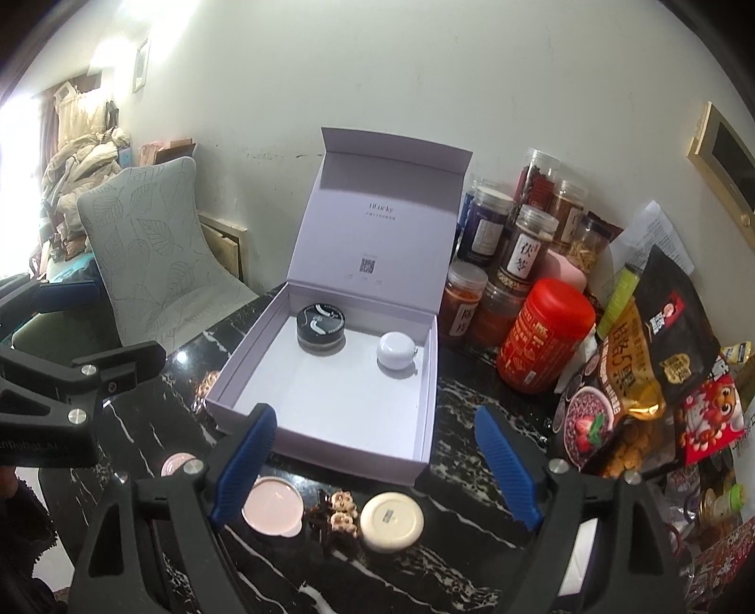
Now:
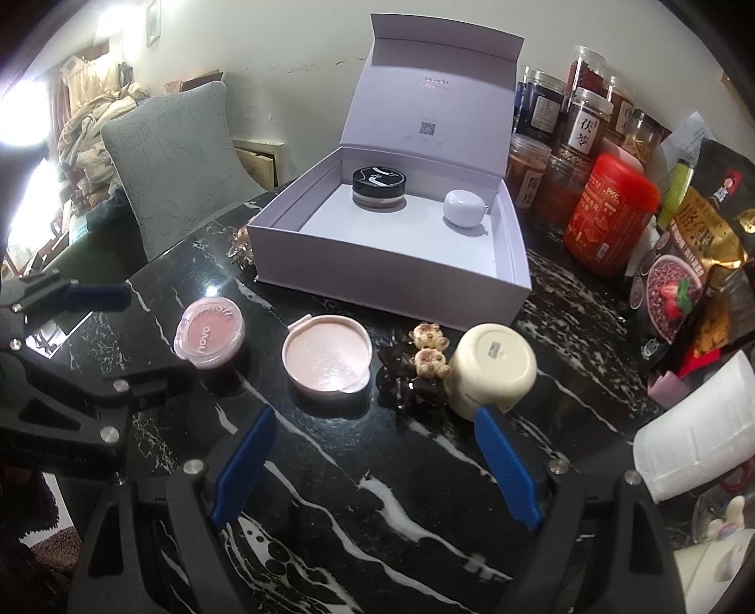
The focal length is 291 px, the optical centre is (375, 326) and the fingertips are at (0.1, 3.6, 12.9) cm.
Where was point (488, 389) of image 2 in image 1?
[379, 545]
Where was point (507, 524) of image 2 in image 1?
out of view
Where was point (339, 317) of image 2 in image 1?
[279, 477]
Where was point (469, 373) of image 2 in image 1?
[367, 534]
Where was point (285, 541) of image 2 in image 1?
out of view
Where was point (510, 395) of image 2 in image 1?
[397, 547]
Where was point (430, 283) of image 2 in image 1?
[347, 456]
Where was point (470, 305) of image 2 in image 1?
[381, 468]
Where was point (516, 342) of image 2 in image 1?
[407, 507]
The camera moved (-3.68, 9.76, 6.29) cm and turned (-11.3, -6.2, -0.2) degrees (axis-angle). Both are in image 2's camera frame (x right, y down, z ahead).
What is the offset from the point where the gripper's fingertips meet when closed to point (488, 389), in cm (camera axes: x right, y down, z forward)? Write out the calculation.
Match in image 1: (379, 545)
Lens distortion: too large to triangulate
Depth ≈ 14.7 cm
Right of the camera ≈ 6.1 cm
Down from the camera ≈ 3.4 cm
From the fingertips = (right, down, depth) - fingertips = (6.1, 3.4, 14.7) - (0.1, 3.6, 12.9) = (6.0, -0.2, 1.8) cm
Between the fingers? no
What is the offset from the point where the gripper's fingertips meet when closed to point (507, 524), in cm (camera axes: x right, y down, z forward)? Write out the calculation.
Match in image 1: out of view, so can't triangulate
Depth ≈ 13.6 cm
Right of the camera ≈ 8.2 cm
Down from the camera ≈ 12.3 cm
From the fingertips = (right, down, depth) - fingertips = (8.2, 12.3, 13.6) - (0.1, 3.6, 12.9) = (8.1, 8.7, 0.7) cm
Between the fingers? no
